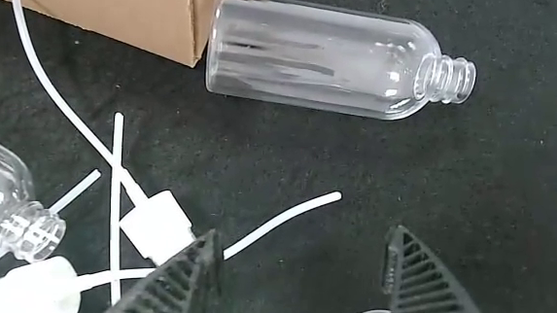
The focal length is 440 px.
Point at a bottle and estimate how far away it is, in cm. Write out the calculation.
Location: (294, 52)
Edges: (210, 38), (473, 84)
Span in pixels = sqrt((473 - 210)^2 + (84 - 38)^2) = 267 px
Physical span: about 11.1 cm
Depth = focal length * physical span / span in pixels = 440 * 11.1 / 267 = 18.3 cm
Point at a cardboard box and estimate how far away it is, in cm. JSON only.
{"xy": [149, 4], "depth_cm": 16.6}
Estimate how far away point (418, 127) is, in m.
0.211
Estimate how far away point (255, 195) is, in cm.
19.3
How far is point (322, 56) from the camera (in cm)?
17.4
